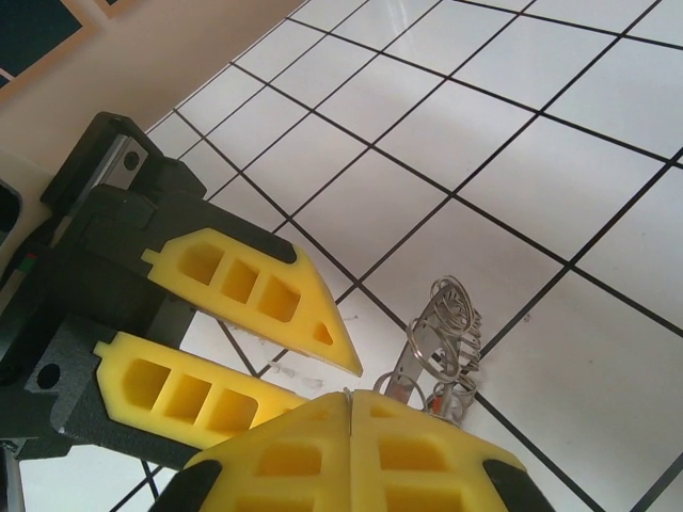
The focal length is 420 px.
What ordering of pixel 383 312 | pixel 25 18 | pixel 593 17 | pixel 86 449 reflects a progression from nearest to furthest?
pixel 383 312
pixel 86 449
pixel 593 17
pixel 25 18

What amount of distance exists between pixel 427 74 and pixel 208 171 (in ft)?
0.814

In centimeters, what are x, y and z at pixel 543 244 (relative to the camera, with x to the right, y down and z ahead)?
(13.4, -1.0, 27.7)

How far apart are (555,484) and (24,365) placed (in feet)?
0.761

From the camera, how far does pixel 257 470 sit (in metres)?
0.065

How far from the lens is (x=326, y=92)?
0.454 m

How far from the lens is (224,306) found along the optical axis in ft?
0.369

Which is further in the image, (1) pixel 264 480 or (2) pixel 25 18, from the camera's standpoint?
(2) pixel 25 18

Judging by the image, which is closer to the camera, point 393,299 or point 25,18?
point 393,299

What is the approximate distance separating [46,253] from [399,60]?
40.9 cm

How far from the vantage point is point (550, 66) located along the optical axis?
0.356 m

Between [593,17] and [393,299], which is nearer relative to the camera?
[393,299]

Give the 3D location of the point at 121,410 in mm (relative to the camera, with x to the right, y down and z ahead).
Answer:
(-55, 37, 104)

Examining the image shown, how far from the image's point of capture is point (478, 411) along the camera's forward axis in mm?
240

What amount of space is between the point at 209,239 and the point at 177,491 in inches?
2.81

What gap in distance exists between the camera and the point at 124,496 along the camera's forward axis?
292mm

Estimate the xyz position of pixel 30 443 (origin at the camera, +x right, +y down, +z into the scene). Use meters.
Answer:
(-0.089, 0.052, 0.119)

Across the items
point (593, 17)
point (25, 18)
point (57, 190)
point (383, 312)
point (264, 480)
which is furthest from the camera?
point (25, 18)

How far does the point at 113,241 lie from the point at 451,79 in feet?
1.191

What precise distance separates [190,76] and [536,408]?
594mm

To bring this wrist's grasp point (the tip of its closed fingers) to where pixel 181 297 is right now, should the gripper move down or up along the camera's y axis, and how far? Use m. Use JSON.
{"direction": "up", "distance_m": 0.025}

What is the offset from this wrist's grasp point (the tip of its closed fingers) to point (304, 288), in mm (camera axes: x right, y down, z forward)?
(-12, -27, 25)

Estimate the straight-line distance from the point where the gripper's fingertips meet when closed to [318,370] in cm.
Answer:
20.1

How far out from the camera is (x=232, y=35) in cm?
61.8

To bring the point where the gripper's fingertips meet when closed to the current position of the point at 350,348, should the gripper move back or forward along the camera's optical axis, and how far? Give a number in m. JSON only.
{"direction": "forward", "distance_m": 0.023}

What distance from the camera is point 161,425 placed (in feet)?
0.342

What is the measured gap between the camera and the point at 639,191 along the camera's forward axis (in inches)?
10.71
